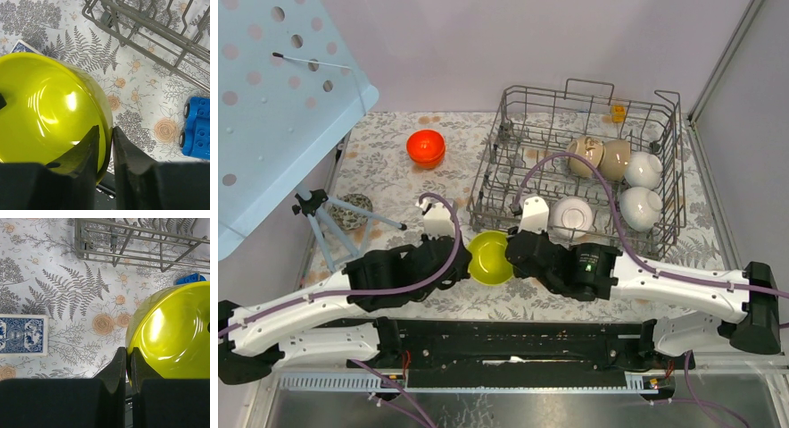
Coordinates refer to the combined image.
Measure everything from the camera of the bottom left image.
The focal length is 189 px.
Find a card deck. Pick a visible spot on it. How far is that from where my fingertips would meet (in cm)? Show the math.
Where the fingertips would meet: pixel (130, 348), depth ≈ 14.9 cm
Card deck: pixel (15, 335), depth ≈ 28.7 cm
Ahead = object depth − fingertip depth = 28.7 − 14.9 = 13.8 cm
Right of the fingertips ≈ -18.0 cm
Down from the fingertips ≈ -0.3 cm
Total distance = √(ahead² + right² + down²) = √(13.8² + (-18.0)² + (-0.3)²) = 22.7 cm
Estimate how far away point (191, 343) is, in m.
0.198
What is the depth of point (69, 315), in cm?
33.0
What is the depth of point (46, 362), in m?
0.314
